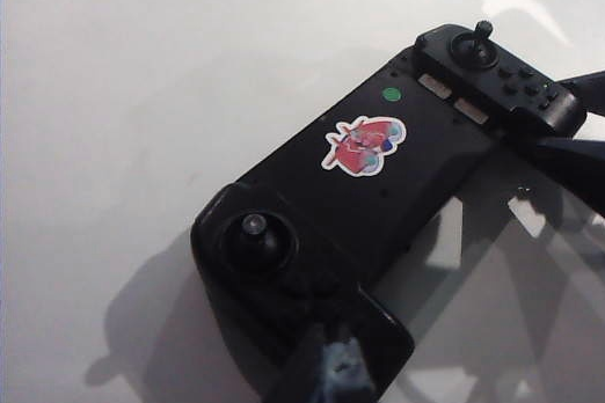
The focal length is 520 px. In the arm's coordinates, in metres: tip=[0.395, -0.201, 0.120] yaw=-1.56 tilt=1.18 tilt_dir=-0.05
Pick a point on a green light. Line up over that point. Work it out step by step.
Green light: at (392, 97)
Spot straight below the gripper: below the image
Offset right in the image ≈ 0.032 m
Offset up in the image ≈ 0.170 m
Image right, in the arm's axes = (cos(yaw), sin(yaw)) = (cos(-1.56), sin(-1.56)) = (0.011, -1.000)
Image up, in the arm's axes = (-sin(yaw), cos(yaw)) = (1.000, 0.011)
Move = offset right · image right + offset up · image up = 0.032 · (0.011, -1.000) + 0.170 · (1.000, 0.011) = (0.170, -0.030) m
New position = tip + move = (0.395, -0.201) + (0.170, -0.030) = (0.565, -0.231) m
Distance to move = √(0.170² + (-0.030)²) = 0.173 m
Lined up before moving (within 0.02 m)? 0.173 ≥ 0.02, so no
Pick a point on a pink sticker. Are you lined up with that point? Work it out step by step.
Pink sticker: at (364, 146)
Spot straight below the gripper: below the image
Offset right in the image ≈ 0.017 m
Offset up in the image ≈ 0.134 m
Image right, in the arm's axes = (cos(yaw), sin(yaw)) = (cos(-1.56), sin(-1.56)) = (0.011, -1.000)
Image up, in the arm's axes = (-sin(yaw), cos(yaw)) = (1.000, 0.011)
Move = offset right · image right + offset up · image up = 0.017 · (0.011, -1.000) + 0.134 · (1.000, 0.011) = (0.134, -0.016) m
New position = tip + move = (0.395, -0.201) + (0.134, -0.016) = (0.529, -0.217) m
Distance to move = √(0.134² + (-0.016)²) = 0.135 m
Lined up (within 0.02 m)? 0.135 ≥ 0.02, so no
